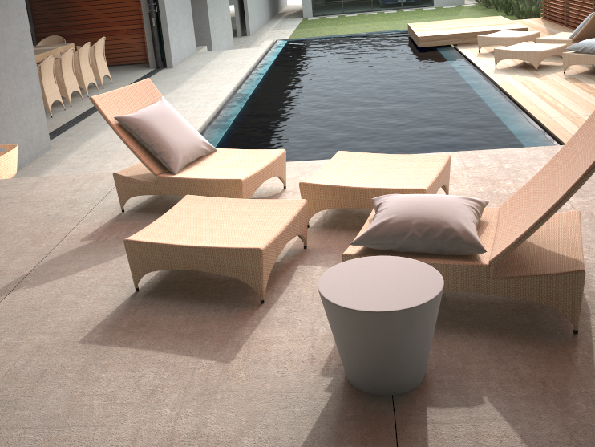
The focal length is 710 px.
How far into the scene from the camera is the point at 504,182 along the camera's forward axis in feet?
16.0

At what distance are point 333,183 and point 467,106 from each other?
474 cm

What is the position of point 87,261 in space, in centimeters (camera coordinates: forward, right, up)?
(418, -124, -22)

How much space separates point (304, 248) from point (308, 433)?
1.62 m

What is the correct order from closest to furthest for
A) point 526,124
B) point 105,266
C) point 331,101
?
point 105,266
point 526,124
point 331,101

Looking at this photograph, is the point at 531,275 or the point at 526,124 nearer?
the point at 531,275

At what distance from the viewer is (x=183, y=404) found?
9.17 feet

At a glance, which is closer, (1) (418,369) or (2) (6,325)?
(1) (418,369)

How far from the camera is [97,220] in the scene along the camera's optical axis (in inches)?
190

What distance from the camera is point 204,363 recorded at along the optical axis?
10.0ft

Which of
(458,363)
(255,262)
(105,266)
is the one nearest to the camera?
(458,363)

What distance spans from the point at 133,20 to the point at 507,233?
1651 cm

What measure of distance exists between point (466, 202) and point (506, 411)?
1.09 metres

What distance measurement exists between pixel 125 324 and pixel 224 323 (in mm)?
484

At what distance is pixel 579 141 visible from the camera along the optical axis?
3.26m

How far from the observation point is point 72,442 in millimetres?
2625

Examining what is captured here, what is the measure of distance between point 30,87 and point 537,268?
634 cm

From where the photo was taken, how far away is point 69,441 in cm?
263

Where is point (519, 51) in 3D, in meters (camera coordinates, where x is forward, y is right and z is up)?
(10.28, 3.24, 2.51)

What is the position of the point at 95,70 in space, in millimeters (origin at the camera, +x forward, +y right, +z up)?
(11839, -3461, 2618)

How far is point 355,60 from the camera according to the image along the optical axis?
1269cm

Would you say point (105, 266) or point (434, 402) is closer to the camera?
point (434, 402)

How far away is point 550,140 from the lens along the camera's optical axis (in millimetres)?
6841
